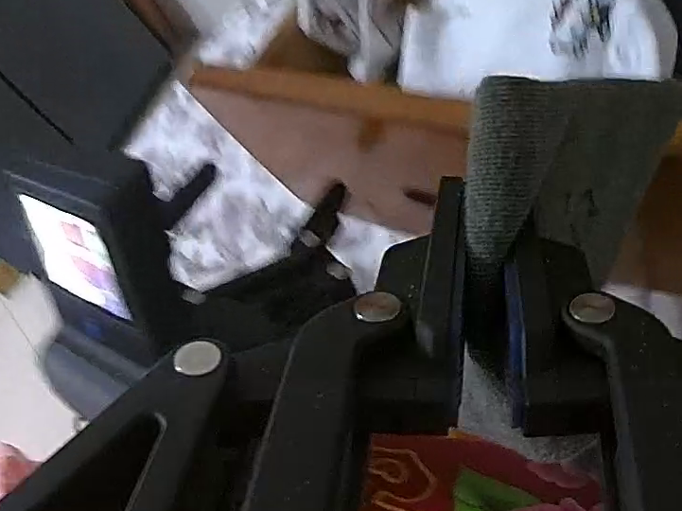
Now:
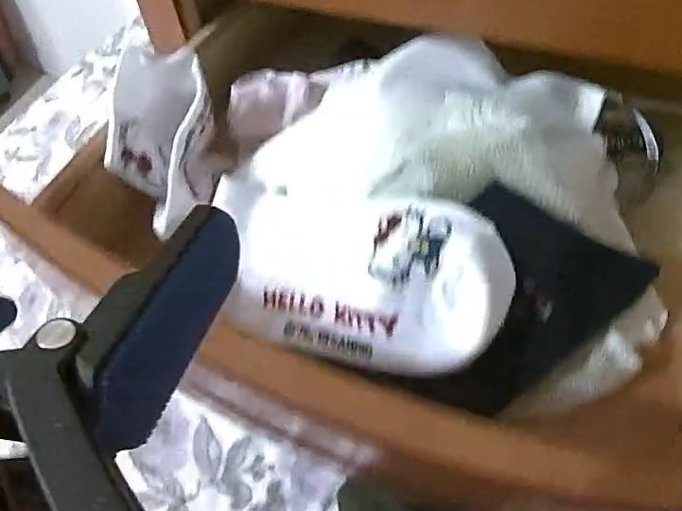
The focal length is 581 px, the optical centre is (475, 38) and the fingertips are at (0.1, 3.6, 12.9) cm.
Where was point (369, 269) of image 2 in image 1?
[552, 44]
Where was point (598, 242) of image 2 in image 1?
out of view
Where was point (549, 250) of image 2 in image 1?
out of view
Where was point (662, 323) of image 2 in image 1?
out of view
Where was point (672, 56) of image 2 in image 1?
out of view
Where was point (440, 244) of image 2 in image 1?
[608, 10]
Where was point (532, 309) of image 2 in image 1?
out of view
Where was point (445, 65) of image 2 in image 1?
out of view
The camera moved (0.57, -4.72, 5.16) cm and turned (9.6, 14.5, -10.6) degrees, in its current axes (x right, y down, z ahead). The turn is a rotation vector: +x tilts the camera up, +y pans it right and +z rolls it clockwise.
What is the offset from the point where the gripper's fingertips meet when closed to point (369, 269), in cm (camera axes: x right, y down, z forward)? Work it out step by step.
Match in image 1: (552, 44)
Lens distortion: too large to triangulate
Estimated depth ≈ 24.0 cm
Right of the camera ≈ -4.7 cm
Down from the camera ≈ 10.2 cm
Offset = (right, down, depth) - fingertips = (-4.7, 10.2, 24.0) - (0.1, 3.6, 12.9) = (-4.8, 6.6, 11.1) cm
Is that point where the fingertips would close? no
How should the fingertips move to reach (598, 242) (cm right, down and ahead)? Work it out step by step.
Match in image 1: out of view, so can't triangulate
Estimated depth ≈ 25.7 cm
Right of the camera ≈ 5.8 cm
Down from the camera ≈ 9.6 cm
Offset = (right, down, depth) - fingertips = (5.8, 9.6, 25.7) - (0.1, 3.6, 12.9) = (5.7, 6.0, 12.8) cm
Is that point where the fingertips would close? no
